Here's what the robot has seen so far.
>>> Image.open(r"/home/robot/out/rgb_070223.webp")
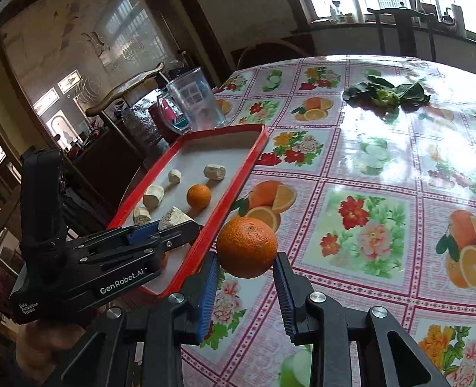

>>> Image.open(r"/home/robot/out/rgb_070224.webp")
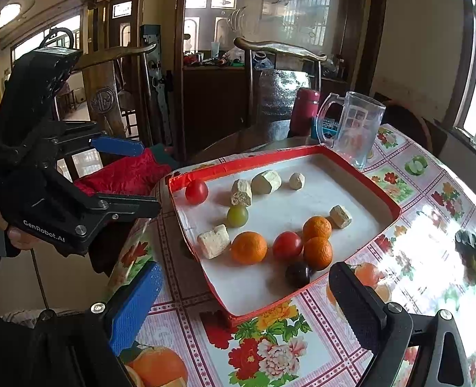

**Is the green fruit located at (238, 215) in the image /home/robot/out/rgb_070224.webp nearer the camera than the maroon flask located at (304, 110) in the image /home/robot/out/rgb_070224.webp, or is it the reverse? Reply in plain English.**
The nearer one is the green fruit.

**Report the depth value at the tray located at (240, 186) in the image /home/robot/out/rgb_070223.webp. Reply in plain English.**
Roughly 11.0 inches from the viewpoint.

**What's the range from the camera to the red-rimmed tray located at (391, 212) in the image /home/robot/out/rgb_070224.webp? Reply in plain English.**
The depth is 10.8 inches.

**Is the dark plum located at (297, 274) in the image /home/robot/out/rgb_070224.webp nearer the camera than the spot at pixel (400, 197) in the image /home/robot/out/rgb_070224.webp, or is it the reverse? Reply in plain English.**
It looks like the dark plum located at (297, 274) in the image /home/robot/out/rgb_070224.webp is nearer.

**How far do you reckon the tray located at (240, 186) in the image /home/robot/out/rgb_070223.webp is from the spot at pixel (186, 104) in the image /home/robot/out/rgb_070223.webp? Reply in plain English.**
9.6 inches or so.

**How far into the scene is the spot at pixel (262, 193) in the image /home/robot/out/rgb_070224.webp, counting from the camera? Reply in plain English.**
Around 11.8 inches.

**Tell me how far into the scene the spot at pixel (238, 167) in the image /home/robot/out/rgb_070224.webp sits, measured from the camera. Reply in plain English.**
12.8 inches.

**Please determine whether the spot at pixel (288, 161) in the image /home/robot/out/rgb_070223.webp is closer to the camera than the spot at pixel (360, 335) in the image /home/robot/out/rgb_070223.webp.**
No.

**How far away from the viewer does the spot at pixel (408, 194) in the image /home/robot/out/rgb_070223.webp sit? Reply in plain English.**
I'd say 7.0 inches.

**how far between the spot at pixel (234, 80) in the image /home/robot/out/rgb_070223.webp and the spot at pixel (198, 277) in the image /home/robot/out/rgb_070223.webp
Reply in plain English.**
22.7 inches

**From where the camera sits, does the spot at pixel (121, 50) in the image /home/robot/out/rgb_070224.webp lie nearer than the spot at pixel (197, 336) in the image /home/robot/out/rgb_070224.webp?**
No.

